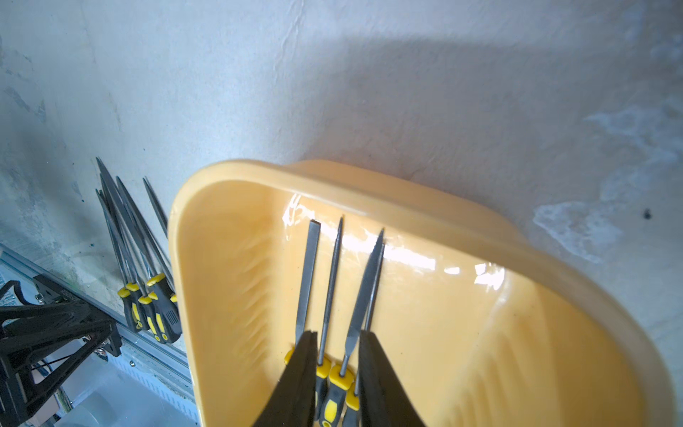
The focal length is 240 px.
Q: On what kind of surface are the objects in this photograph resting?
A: A worn, pale grey surface
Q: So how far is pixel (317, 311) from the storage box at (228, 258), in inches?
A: Around 2.9 inches.
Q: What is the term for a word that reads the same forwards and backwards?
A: Such a word is called a palindrome.
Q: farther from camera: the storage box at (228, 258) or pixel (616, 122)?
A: The storage box at (228, 258).
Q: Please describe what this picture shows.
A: A dark gripper reaches into a cream-coloured plastic bin holding several slender metal files with yellow and black handles, while more such tools lie on the grey surface to the left of the bin.
